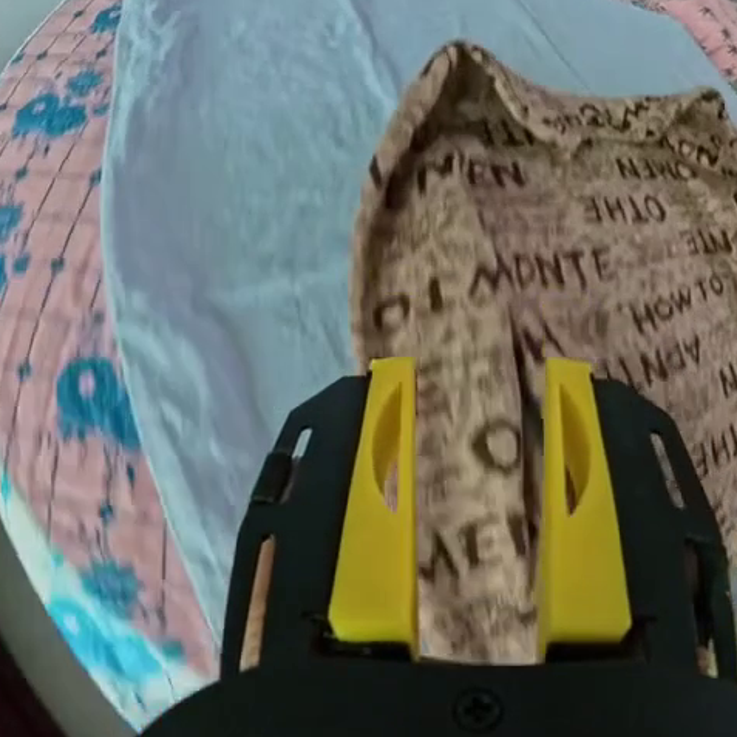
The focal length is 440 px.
Of the surface at (110, 305) and the surface at (703, 280), the one sitting further away is the surface at (703, 280).
The photo places the surface at (309, 354) at a depth of 37 cm.
The distance from the camera to the surface at (161, 158) is 39 cm.
Measured in 3D, the distance from the surface at (113, 234) to the surface at (110, 305) is 7 cm.
For the surface at (475, 176) versus the surface at (479, 278), the deeper object is the surface at (475, 176).
The z-distance from the camera to the surface at (113, 234) is 35 cm.
